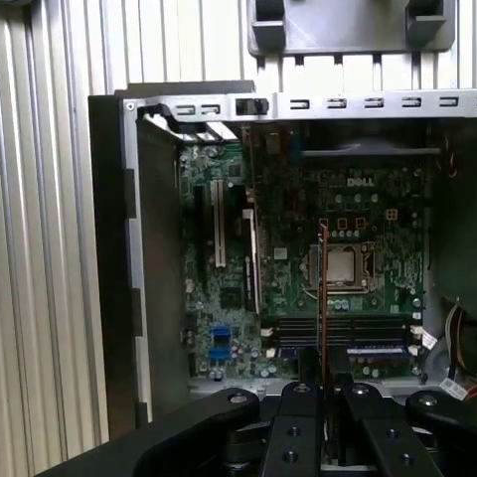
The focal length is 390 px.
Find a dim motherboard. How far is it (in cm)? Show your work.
Pixel: (234, 313)
Endpoints: (184, 254), (423, 251)
Span in the image = sqrt((423 - 184)^2 + (254 - 251)^2) = 239 px
Actual span ≈ 24.3 cm
Distance from the camera = focal length * actual span / span in the image = 390 * 24.3 / 239 = 39.7 cm
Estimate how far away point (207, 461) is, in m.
0.10
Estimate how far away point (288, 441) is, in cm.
8.6
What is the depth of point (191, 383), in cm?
41.2
